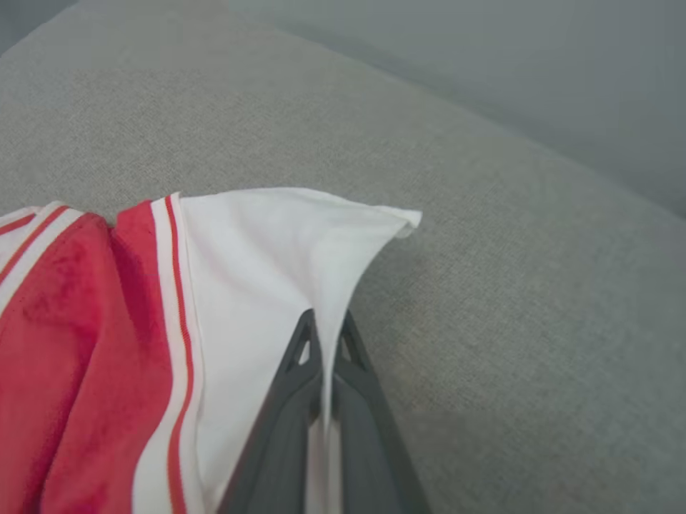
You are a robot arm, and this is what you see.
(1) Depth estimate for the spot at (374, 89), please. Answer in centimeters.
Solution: 21.9 cm
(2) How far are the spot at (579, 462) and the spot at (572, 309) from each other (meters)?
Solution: 0.053 m
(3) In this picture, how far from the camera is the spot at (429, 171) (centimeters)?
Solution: 17.8 cm
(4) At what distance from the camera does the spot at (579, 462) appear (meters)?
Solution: 0.110 m
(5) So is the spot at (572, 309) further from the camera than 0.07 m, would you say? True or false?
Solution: true
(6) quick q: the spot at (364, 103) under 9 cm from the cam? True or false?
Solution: false
